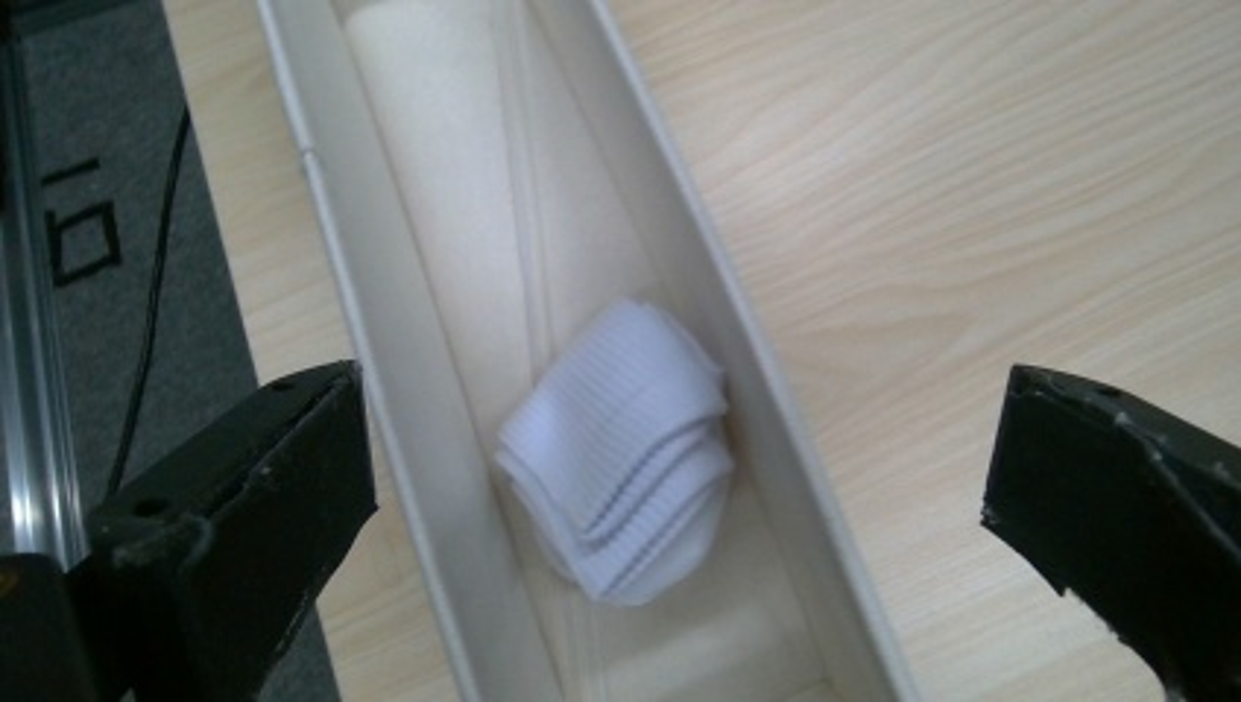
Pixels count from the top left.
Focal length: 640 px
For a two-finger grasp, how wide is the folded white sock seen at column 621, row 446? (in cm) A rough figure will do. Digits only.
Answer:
8
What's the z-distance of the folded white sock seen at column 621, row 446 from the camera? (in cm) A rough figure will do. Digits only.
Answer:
21
